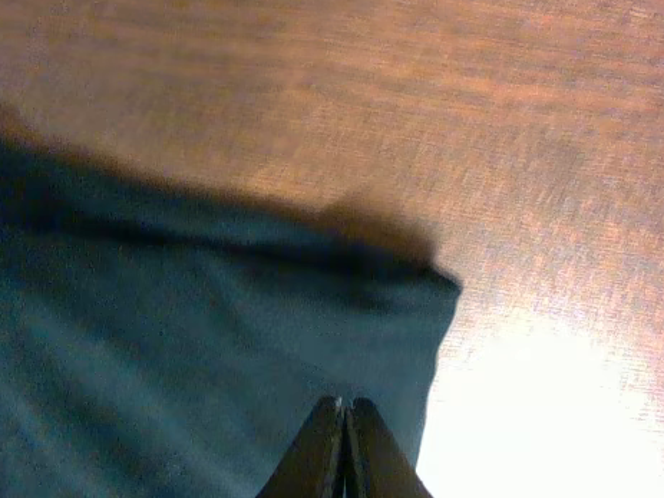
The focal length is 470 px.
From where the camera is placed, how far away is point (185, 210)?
154 millimetres

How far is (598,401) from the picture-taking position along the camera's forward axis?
0.530 feet

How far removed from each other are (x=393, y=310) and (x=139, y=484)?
0.110 m

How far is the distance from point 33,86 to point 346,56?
0.100 metres

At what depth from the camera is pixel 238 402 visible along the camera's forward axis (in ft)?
0.531

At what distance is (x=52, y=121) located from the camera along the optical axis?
0.495ft

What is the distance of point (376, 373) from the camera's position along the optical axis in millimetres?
159

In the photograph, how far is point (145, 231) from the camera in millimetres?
156

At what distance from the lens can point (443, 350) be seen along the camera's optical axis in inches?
6.31

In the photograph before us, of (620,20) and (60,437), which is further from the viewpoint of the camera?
(60,437)

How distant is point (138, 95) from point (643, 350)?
189 mm

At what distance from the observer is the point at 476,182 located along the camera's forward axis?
149mm

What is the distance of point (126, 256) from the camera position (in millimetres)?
156

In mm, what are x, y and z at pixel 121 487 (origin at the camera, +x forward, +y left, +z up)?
(167, 75, -85)

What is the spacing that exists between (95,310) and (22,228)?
0.036 meters

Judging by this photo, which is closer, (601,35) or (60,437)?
(601,35)

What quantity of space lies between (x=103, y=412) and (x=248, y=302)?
6.5 cm

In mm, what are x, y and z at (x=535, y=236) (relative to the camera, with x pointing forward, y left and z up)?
(151, -67, 4)

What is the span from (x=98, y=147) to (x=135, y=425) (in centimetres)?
9.5

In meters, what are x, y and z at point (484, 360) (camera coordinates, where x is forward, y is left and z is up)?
(0.161, -0.053, -0.039)
